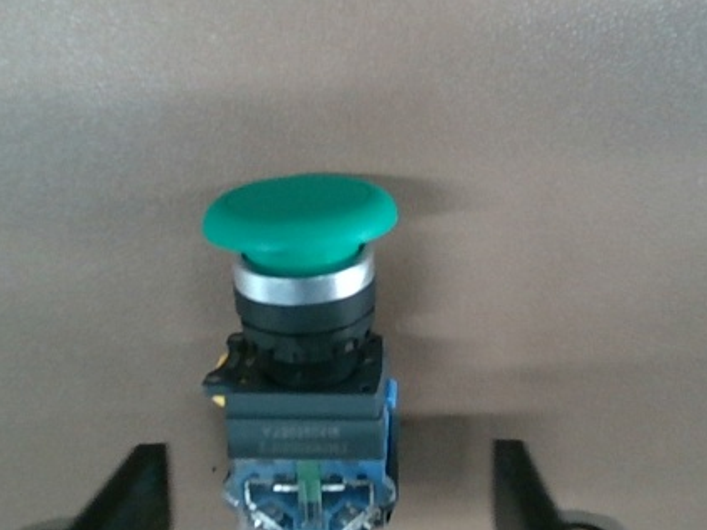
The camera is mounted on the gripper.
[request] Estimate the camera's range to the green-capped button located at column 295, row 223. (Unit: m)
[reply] 0.12m
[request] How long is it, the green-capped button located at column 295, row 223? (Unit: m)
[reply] 0.04m
